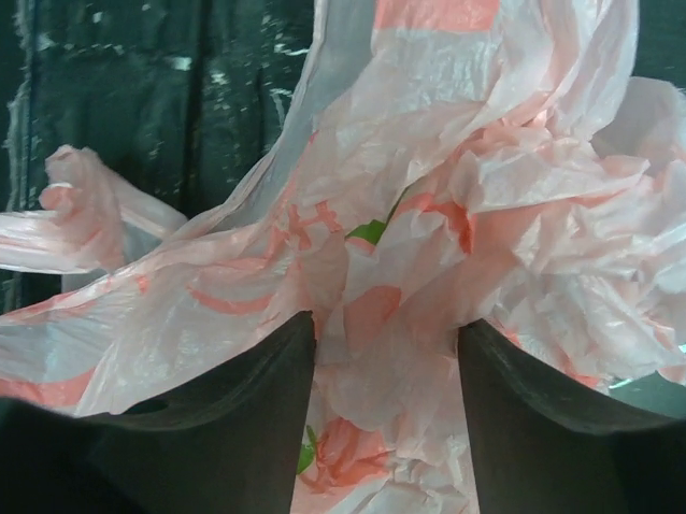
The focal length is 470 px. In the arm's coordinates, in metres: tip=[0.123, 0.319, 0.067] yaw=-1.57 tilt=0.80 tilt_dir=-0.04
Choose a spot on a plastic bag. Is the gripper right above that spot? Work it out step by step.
Plastic bag: pixel (496, 183)
Spot straight below the gripper: (385, 320)
Gap right in the picture ≈ 0.028 m
Gap up in the picture ≈ 0.041 m
Picture right, in the arm's axes = (cos(yaw), sin(yaw)) = (cos(-1.57), sin(-1.57)) = (0.001, -1.000)
Picture up, in the arm's axes = (-sin(yaw), cos(yaw)) = (1.000, 0.001)
Move = gap right * picture right + gap up * picture up = 0.028 * (0.001, -1.000) + 0.041 * (1.000, 0.001) = (0.041, -0.028) m
Target = tip + move = (0.123, 0.319) + (0.041, -0.028) = (0.164, 0.291) m
Distance to move = sqrt(0.041^2 + (-0.028)^2) = 0.050 m
Lined up (within 0.02 m)? 0.050 >= 0.02, so no
